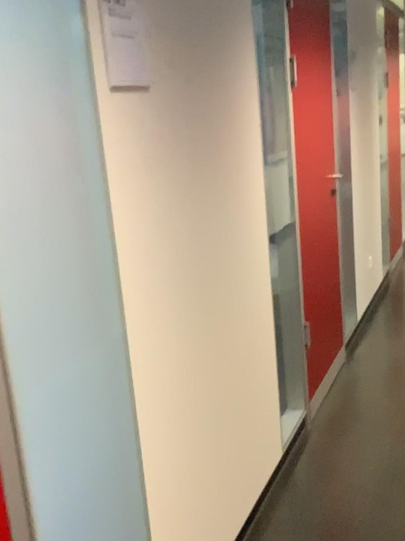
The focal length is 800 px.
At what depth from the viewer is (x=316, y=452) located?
10.9 feet

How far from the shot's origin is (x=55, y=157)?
1.60 meters

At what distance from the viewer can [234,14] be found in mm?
2634

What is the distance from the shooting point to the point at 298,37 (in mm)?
3776

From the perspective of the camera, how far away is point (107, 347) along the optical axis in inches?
69.4

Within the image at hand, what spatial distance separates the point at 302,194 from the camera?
3786 mm

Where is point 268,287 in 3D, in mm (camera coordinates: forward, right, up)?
(3128, 258, -70)

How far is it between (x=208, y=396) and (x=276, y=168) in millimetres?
1385

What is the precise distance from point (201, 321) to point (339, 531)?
0.94m

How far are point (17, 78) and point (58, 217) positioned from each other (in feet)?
0.91

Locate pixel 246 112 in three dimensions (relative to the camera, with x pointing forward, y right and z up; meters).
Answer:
(2.78, 0.15, 0.54)

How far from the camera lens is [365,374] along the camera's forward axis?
4.28m

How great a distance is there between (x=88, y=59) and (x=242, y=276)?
3.81ft

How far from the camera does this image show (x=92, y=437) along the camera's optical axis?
170 centimetres

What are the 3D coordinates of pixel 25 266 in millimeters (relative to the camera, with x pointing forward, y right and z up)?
(1474, -319, 7)

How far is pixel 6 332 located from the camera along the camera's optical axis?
1.39 metres
